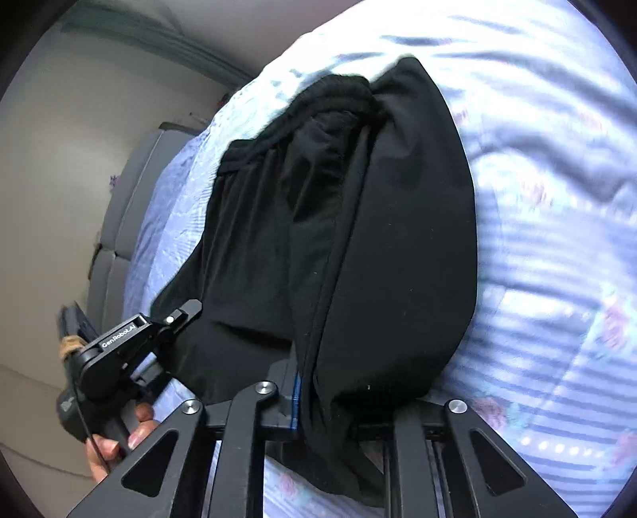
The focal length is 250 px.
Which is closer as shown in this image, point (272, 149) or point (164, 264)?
point (272, 149)

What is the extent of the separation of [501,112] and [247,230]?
0.19 m

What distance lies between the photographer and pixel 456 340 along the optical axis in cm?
7.1

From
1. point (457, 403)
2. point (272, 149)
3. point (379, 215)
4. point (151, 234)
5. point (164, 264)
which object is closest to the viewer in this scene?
point (457, 403)

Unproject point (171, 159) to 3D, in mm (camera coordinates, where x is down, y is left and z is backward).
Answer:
(-718, 943, -1222)

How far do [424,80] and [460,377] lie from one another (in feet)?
0.53

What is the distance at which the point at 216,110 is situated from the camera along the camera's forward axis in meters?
1.62

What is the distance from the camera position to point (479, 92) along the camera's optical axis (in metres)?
0.09

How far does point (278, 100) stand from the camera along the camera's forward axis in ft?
0.95

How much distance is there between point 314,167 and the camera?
0.435ft

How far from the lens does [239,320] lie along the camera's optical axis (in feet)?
0.54

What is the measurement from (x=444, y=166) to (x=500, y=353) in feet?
0.26

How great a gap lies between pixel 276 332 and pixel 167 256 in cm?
51.1

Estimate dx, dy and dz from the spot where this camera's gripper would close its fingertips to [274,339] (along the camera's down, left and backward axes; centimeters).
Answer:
(0.4, 2.9, -1.6)

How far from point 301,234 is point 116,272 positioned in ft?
5.46

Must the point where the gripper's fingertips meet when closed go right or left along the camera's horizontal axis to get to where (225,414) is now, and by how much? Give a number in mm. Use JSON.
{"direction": "left", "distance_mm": 33}

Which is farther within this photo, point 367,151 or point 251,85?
point 251,85

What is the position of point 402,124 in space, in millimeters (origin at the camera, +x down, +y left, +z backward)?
(-77, -43, -106)

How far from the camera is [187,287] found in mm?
223

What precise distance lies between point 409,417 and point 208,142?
0.87 metres

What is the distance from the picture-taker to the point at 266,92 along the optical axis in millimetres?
359

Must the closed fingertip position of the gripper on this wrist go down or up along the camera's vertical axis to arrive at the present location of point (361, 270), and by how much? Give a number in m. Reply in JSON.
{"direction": "up", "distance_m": 0.038}

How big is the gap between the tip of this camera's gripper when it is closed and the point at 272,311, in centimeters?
4.1

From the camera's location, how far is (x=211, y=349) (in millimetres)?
172

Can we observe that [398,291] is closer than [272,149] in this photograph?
Yes

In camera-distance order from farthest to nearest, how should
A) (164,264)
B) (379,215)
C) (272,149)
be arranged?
1. (164,264)
2. (272,149)
3. (379,215)

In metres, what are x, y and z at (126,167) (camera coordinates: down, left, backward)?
(-0.726, 1.330, -1.168)
